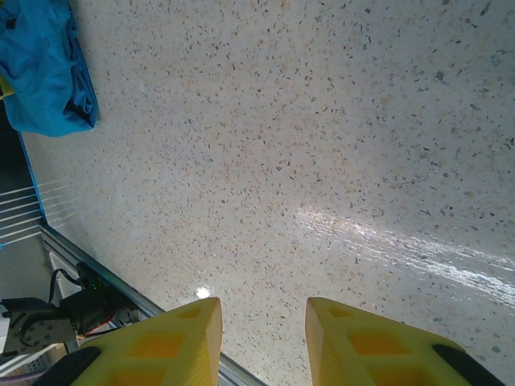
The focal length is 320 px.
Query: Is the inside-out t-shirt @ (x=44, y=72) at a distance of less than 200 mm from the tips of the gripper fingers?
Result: No
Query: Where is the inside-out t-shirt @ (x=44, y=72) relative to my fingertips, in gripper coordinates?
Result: Left 236 mm, then up 43 mm, then forward 295 mm
